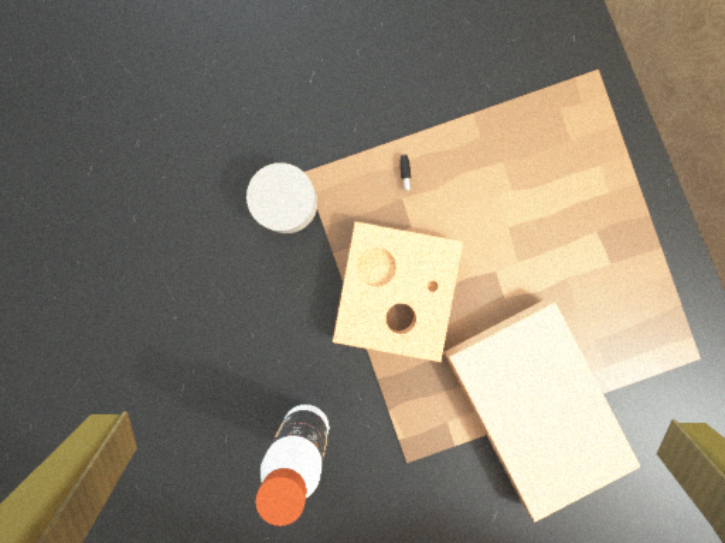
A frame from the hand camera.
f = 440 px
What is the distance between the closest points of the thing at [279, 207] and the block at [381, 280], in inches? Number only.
1.5
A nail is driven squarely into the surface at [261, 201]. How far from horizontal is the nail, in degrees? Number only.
90
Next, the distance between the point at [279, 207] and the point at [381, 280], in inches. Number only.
4.2
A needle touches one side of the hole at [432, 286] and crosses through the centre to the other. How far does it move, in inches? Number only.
0.4
